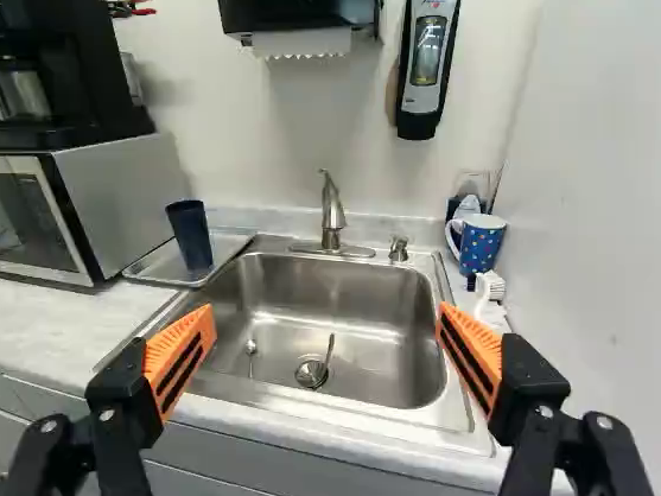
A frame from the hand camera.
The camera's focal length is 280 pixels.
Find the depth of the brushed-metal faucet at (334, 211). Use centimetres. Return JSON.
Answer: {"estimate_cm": 58.9}
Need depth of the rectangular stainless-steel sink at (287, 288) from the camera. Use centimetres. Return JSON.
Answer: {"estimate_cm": 85.6}
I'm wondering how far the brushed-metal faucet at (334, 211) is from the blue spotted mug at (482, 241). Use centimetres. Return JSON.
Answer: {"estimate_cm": 34.3}
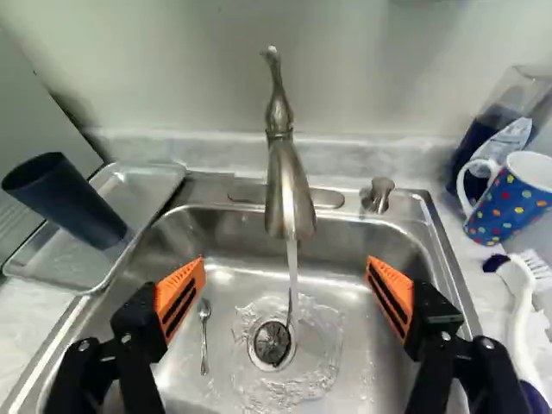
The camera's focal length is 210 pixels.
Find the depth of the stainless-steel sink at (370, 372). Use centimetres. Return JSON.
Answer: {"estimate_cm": 42.4}
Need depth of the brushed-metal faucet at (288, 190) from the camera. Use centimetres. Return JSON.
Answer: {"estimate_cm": 19.4}
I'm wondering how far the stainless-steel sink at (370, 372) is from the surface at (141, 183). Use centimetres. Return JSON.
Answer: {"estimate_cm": 67.5}
